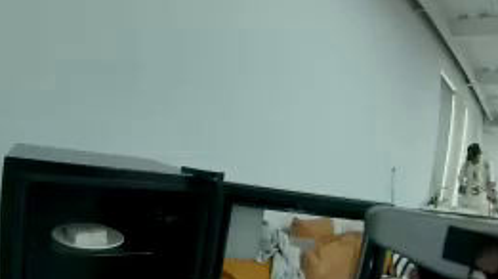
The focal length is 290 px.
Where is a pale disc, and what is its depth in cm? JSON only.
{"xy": [88, 236], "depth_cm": 52.6}
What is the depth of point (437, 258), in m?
0.130
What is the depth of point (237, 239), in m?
0.522
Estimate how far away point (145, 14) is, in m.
0.905
